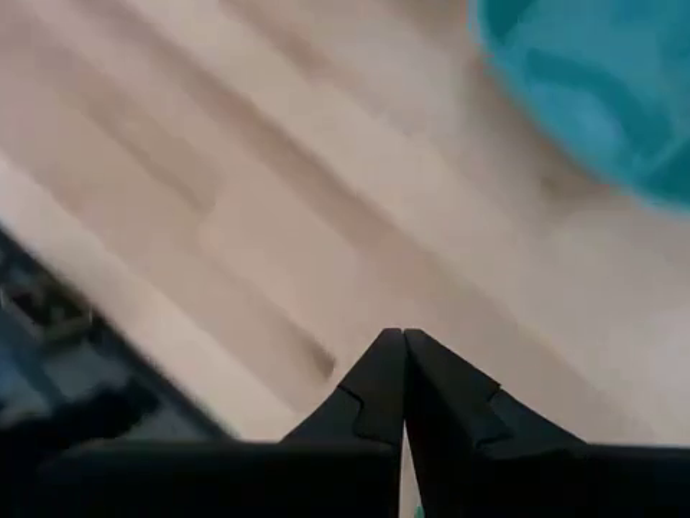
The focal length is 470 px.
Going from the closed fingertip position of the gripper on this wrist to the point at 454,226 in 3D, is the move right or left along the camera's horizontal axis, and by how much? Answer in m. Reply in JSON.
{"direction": "right", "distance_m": 0.052}

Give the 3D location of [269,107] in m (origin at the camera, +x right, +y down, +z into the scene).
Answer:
(-0.047, -0.096, 0.296)

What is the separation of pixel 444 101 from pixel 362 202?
0.250 feet

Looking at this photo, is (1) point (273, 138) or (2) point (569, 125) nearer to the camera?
(2) point (569, 125)

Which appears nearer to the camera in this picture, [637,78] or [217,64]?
[637,78]

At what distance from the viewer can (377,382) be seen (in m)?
0.075

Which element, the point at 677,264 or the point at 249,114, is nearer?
the point at 677,264

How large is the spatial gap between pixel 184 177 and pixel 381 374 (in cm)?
27.1

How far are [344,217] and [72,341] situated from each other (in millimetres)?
198

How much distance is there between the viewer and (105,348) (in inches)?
13.40

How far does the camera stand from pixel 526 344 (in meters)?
0.276

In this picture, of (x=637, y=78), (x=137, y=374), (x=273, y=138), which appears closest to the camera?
(x=637, y=78)

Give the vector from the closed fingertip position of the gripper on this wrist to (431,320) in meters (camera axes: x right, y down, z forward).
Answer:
(0.040, 0.018, 0.178)

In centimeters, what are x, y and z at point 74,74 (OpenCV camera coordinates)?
(-18.5, -12.7, 32.3)

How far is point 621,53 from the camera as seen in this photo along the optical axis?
0.809 feet

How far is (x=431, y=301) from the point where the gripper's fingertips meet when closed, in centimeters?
18.2

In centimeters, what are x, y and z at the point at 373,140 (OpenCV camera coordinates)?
(1.7, -7.2, 28.4)

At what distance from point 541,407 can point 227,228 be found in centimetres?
22.7

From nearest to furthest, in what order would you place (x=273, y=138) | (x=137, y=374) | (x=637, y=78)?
(x=637, y=78)
(x=273, y=138)
(x=137, y=374)

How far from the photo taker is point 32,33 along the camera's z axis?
327mm

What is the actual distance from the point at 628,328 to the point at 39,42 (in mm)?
425

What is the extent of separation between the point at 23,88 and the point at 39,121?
2.6 cm

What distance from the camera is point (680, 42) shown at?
0.240 m

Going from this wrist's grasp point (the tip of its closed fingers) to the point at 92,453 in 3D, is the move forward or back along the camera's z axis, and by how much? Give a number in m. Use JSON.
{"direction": "back", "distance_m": 0.074}

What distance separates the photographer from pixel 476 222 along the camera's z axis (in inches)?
10.84

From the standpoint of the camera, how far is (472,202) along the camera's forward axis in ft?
0.901

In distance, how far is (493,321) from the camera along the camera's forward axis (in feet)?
0.915
